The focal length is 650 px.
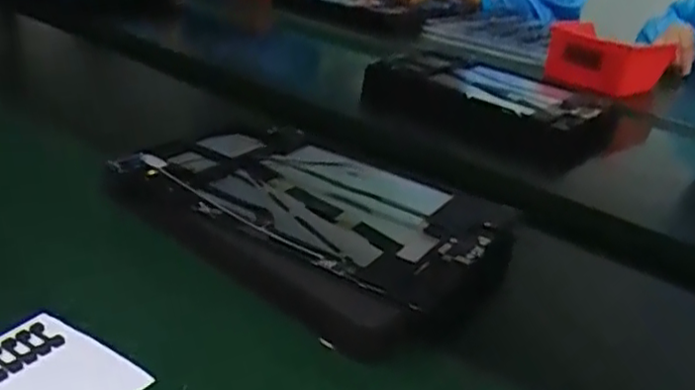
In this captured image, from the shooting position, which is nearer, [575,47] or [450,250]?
[450,250]

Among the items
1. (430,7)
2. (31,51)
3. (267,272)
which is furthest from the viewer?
(430,7)

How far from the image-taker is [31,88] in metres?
0.695

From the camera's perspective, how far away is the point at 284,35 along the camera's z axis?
3.122 feet

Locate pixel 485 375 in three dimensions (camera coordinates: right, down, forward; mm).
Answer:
(72, 94, 339)

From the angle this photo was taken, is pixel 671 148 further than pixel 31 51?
Yes

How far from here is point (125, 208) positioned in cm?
43.6

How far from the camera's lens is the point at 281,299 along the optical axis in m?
0.353

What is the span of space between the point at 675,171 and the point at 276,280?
0.823m

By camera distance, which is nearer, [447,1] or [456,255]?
[456,255]

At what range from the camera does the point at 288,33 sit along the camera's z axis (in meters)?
0.952

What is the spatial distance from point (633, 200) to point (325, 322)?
0.812 metres

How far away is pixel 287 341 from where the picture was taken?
0.343m

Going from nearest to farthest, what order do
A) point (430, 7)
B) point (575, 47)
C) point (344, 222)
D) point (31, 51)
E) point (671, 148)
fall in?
point (344, 222)
point (31, 51)
point (575, 47)
point (671, 148)
point (430, 7)

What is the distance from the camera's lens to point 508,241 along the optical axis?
41.2cm

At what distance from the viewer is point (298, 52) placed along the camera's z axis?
1021mm

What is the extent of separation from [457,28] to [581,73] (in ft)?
0.779

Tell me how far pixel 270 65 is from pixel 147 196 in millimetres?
600

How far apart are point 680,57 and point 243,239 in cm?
74.5

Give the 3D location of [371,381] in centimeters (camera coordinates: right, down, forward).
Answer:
(1.2, 9.5, 33.2)

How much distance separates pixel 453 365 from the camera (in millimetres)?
335

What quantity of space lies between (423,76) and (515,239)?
354mm

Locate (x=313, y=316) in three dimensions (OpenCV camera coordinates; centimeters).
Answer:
(-1.8, 6.4, 34.5)
